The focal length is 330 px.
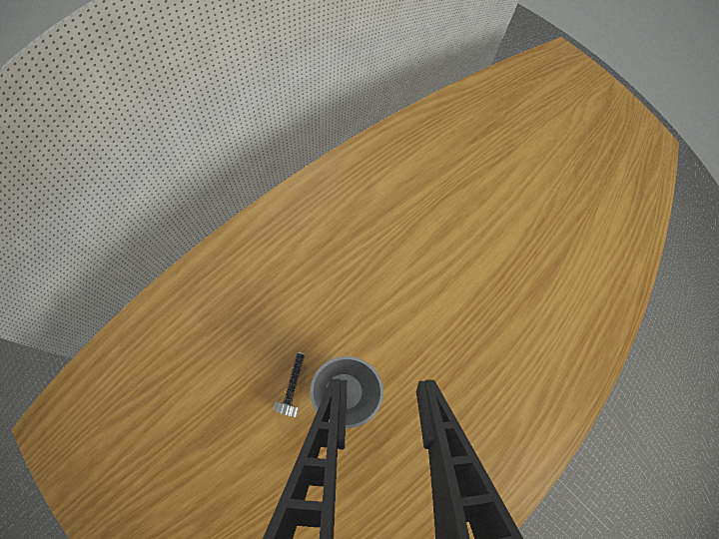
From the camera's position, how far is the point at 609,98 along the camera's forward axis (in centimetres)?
71.8

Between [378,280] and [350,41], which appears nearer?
[378,280]

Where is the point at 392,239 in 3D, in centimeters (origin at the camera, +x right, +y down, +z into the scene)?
(4.7, -4.3, 45.2)

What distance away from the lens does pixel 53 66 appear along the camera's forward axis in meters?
0.223

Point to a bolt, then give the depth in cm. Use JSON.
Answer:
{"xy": [291, 389], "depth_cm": 35.0}

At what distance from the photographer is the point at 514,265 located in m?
0.455

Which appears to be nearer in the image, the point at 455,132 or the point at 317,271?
the point at 317,271

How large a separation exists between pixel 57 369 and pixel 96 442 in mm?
1279

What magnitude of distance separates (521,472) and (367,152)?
537 millimetres

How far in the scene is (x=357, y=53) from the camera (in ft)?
2.141

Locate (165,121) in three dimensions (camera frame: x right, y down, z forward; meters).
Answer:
(-0.332, -0.254, 0.447)

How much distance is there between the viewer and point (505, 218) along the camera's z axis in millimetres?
485

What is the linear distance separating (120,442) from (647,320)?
2.250 meters

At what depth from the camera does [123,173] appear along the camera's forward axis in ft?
1.478

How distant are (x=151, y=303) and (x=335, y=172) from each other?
1.101 feet

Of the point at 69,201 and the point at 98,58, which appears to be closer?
the point at 98,58

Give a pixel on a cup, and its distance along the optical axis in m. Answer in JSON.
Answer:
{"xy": [359, 387], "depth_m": 0.371}

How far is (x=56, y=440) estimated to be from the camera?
288mm

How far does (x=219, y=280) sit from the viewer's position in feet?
1.339
